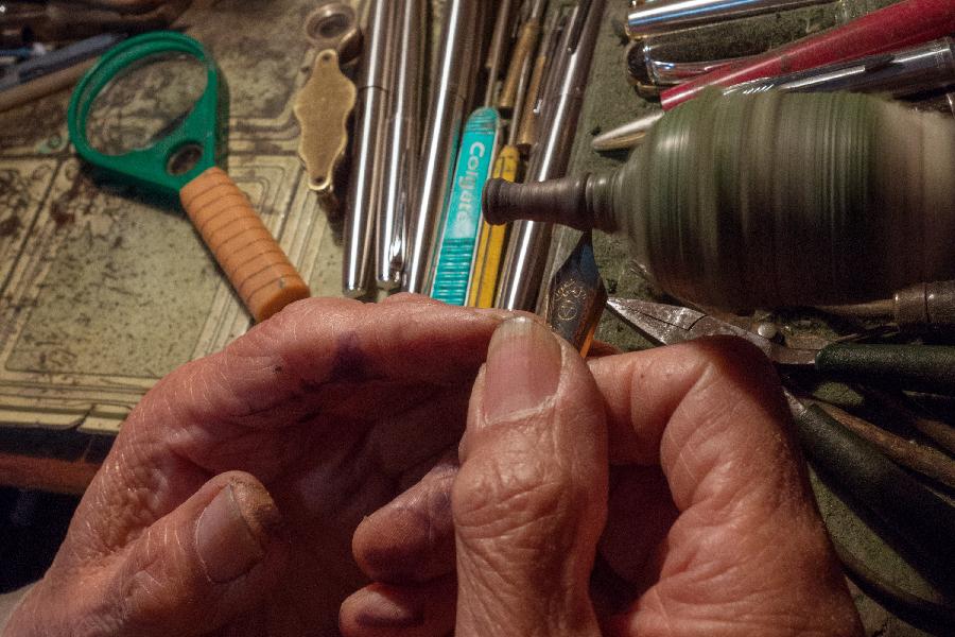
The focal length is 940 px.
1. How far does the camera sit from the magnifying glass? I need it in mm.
164 mm
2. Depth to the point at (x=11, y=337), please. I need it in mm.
158 mm
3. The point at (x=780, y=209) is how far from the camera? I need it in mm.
77 mm
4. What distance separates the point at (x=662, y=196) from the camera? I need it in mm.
82 mm
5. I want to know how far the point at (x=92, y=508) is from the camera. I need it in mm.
115 mm
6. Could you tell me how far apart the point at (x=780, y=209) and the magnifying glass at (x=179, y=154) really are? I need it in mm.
118 mm
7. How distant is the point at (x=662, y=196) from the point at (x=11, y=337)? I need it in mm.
122 mm
